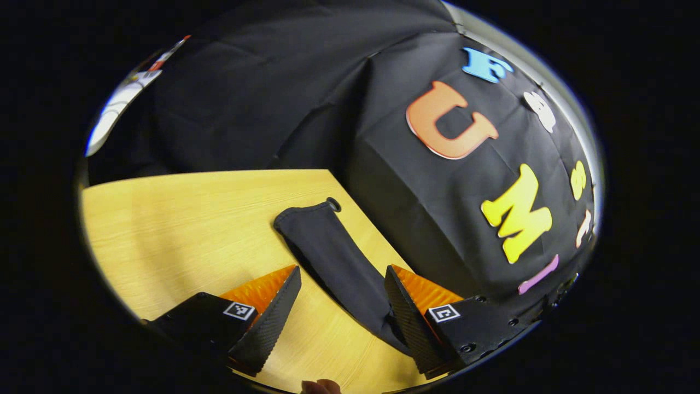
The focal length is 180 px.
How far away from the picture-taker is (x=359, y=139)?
1.721 feet

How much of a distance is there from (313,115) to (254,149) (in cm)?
26.8

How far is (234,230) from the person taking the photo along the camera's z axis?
0.19 m

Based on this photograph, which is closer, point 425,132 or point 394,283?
point 394,283

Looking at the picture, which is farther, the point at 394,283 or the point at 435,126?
the point at 435,126

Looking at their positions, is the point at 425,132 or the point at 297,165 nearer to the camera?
the point at 425,132

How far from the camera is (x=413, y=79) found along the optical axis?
1.410ft

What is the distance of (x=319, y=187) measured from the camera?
1.494ft

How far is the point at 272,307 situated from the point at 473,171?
57.0cm

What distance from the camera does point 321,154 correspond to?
23.23 inches

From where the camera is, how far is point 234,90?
354 millimetres

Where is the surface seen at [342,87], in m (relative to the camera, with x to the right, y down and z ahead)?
(-0.023, -0.449, 0.503)

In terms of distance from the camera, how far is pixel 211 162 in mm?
531

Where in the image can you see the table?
[191,219]

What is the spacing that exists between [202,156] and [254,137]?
0.24 m

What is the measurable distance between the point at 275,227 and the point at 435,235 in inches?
18.07

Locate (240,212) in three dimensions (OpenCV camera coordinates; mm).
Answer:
(-158, 22, 221)

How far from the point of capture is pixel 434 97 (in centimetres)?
42.4
